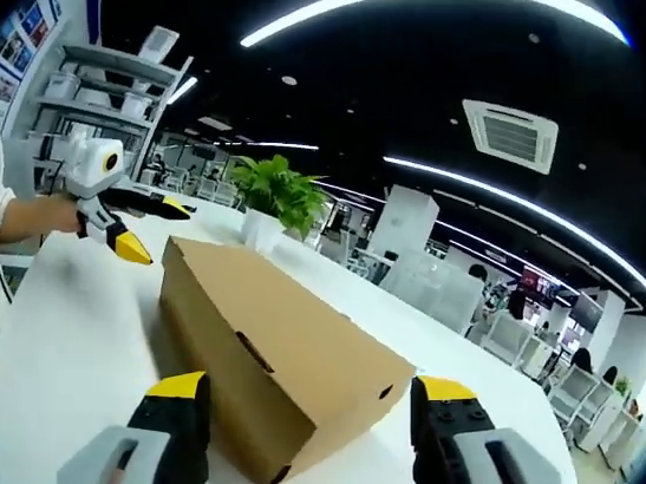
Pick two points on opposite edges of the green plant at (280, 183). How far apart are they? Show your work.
Physical span ≈ 17.1 cm
Edge pixels: (264, 213), (289, 168)
Span in the image = √((289 − 264)² + (213 − 168)²) = 51 px
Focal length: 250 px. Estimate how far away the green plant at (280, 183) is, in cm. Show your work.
Distance = focal length × physical span ÷ span in the image = 250 × 17.1 ÷ 51 = 83.8 cm
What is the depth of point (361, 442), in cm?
20.8
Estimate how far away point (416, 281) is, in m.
1.06
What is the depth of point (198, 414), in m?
0.08
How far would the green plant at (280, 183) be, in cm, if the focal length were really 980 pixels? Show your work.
Distance = focal length × physical span ÷ span in the image = 980 × 17.1 ÷ 51 = 328.6 cm
